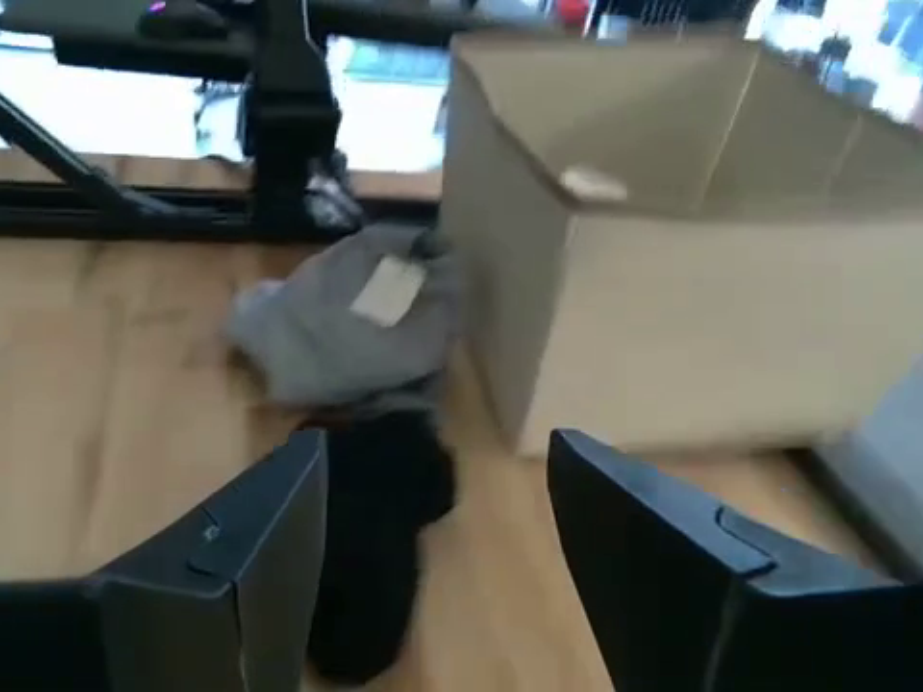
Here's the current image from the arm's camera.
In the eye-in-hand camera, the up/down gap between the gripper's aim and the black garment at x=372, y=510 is 141 millimeters down.
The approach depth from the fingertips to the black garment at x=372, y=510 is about 182 millimeters.
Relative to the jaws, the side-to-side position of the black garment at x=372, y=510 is 22 millimeters left.
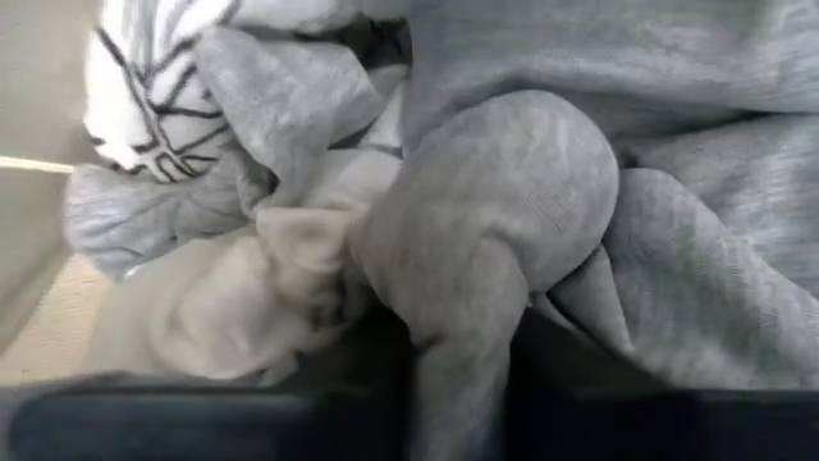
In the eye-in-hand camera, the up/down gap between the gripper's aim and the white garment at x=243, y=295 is 9 millimeters up.
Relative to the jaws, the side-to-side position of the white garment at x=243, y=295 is 49 millimeters left.
